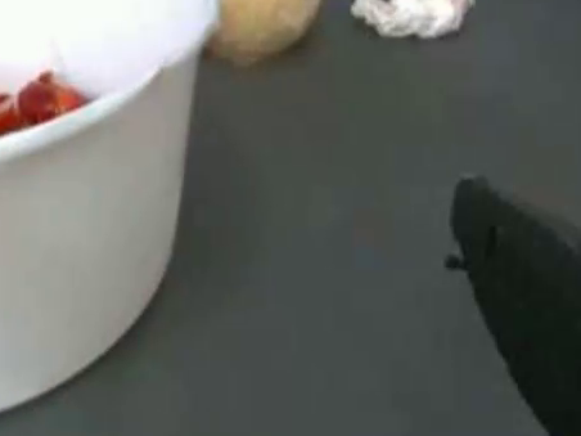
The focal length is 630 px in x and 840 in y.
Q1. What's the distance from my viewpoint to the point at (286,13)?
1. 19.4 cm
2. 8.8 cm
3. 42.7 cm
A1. 3. 42.7 cm

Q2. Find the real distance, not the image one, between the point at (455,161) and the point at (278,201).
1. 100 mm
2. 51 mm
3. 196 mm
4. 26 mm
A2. 1. 100 mm

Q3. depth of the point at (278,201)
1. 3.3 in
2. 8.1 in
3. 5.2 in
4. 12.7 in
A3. 4. 12.7 in

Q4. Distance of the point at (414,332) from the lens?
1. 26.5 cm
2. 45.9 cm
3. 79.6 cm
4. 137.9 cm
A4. 1. 26.5 cm

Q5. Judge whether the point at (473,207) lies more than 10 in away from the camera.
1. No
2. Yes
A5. 1. No

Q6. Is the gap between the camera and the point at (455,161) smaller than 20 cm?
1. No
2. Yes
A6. 1. No

